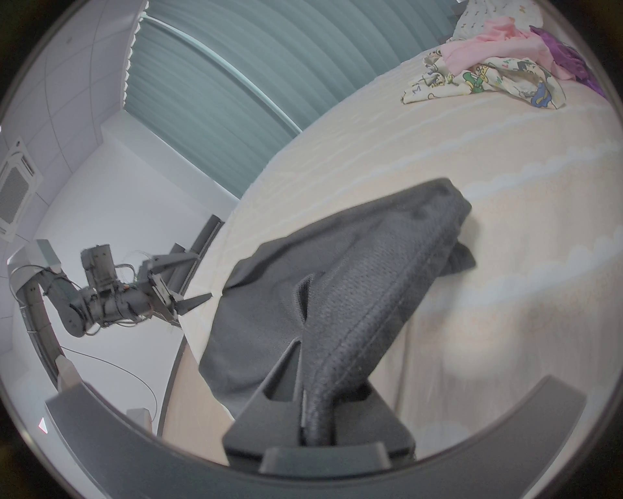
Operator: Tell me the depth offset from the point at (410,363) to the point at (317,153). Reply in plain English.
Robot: Approximately 34.9 cm.
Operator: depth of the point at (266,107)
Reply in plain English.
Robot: The camera is 126.5 cm from the point at (266,107).
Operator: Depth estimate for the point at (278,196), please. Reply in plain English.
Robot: Approximately 45.2 cm.
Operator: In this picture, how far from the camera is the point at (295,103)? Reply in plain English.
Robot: It's about 119.9 cm away.
